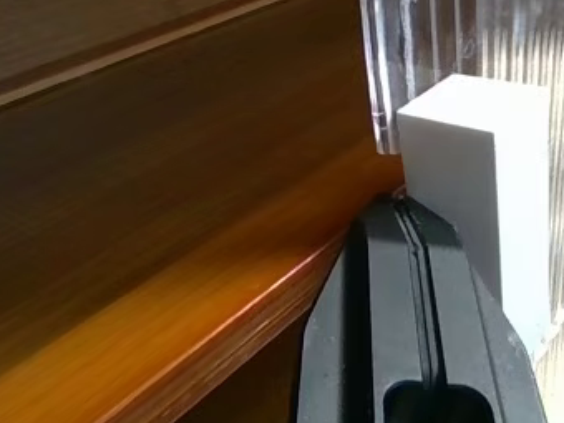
pixel (425, 90) ↔ pixel (216, 350) distance (centimetres): 5
Euclidean pixel (506, 256)–pixel (408, 196) (centimetres): 2
depth at pixel (196, 340) (centimetres): 11
pixel (196, 340) distance from pixel (29, 408) (centimetres): 3
pixel (29, 408) range from camera (centimetres): 11
pixel (425, 90) depth from viewpoint (centimetres): 10
measured depth of pixel (506, 256) (centimetres): 10
